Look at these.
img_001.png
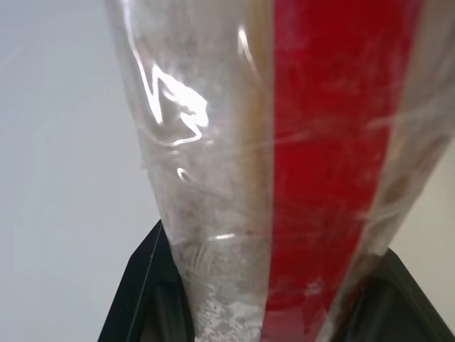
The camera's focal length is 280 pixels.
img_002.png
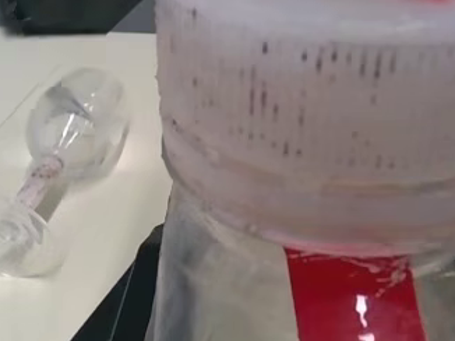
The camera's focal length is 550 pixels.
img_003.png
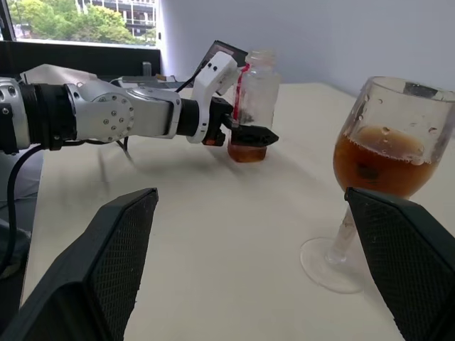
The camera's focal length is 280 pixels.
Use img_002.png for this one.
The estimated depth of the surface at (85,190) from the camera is 36.8 centimeters.
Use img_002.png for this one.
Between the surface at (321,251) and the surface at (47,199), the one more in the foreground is the surface at (321,251).
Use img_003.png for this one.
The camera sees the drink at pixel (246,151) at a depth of 43.8 centimeters.
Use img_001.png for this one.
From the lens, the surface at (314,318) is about 6.8 centimeters away.
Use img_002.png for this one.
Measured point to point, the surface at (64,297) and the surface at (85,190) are 9.0 centimeters apart.
